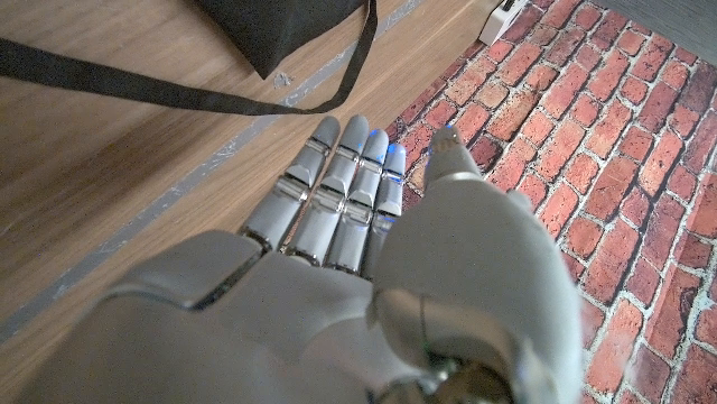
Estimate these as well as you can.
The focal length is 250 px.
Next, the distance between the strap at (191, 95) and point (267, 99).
7.6 centimetres.
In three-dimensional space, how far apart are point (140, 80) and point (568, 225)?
72.2 centimetres.
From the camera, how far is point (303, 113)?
30.9 centimetres.
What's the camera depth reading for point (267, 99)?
25.6 centimetres.
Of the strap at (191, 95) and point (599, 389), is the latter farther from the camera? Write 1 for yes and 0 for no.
1
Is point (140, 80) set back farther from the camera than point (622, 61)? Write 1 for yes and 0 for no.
0
